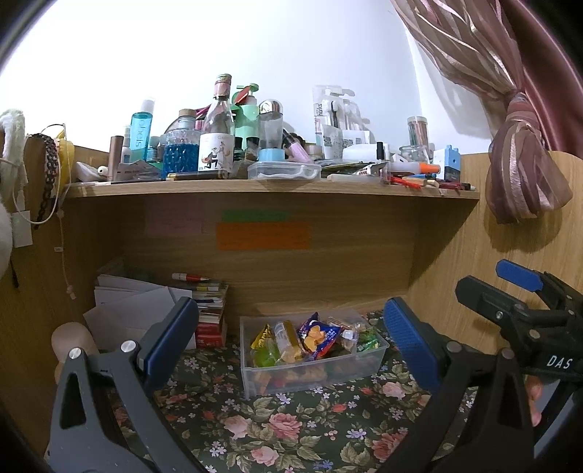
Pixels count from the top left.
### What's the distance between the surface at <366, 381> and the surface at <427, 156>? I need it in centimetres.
47.3

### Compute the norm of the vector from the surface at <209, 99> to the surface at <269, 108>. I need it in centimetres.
19.1

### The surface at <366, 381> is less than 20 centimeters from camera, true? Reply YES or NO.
NO

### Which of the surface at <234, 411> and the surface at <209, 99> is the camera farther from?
surface at <209, 99>

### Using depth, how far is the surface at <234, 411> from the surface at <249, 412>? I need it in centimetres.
2.4

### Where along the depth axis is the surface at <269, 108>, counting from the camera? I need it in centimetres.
34.7

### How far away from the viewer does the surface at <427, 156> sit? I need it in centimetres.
39.9

